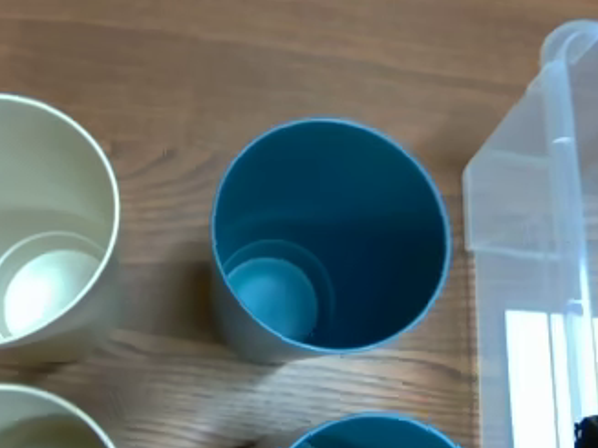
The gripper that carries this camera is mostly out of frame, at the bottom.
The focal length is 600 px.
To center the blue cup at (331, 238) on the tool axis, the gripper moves 2.6 centimetres to the right and 8.2 centimetres down.
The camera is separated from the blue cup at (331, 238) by 33.4 centimetres.
